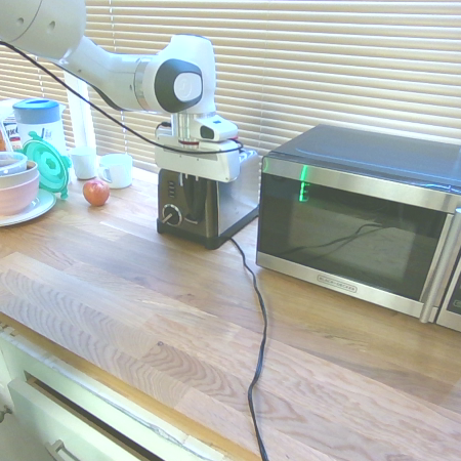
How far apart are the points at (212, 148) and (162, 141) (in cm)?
13.3
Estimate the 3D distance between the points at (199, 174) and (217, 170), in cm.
5.1
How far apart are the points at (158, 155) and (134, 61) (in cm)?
21.9
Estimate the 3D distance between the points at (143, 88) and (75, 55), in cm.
11.0
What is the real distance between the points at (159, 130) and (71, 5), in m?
0.381
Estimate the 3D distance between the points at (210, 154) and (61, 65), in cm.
29.0
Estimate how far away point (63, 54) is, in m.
0.515
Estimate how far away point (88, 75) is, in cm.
65.9
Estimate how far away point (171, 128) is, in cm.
82.9
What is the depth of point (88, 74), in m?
0.657
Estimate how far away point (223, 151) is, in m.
0.742
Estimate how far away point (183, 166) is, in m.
0.824
